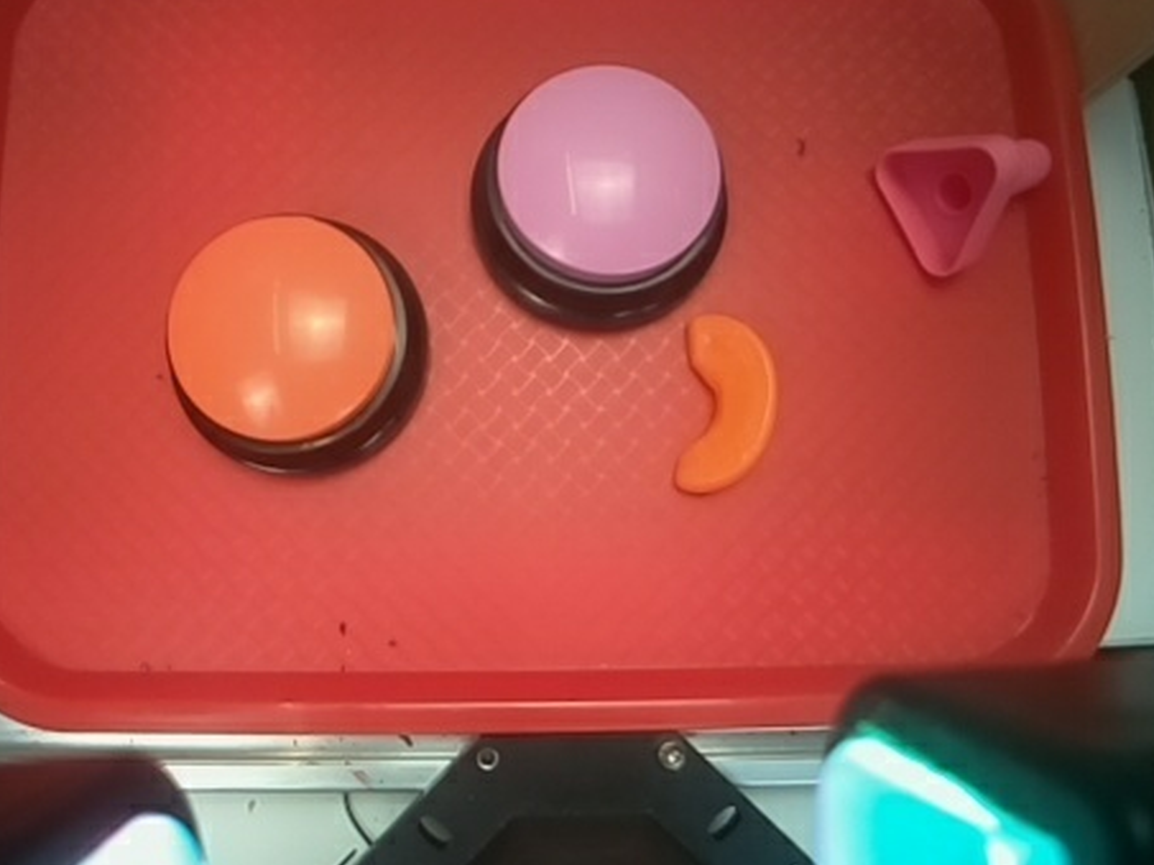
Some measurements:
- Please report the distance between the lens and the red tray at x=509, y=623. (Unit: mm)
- It's roughly 288 millimeters from the lens.
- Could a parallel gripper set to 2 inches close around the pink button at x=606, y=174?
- Nope.
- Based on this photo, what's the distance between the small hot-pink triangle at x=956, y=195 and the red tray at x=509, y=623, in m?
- Around 0.215 meters.
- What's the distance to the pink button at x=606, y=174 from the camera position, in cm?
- Looks like 26.1 centimeters.
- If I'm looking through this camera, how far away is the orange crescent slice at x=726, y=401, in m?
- Roughly 0.288 meters from the viewpoint.
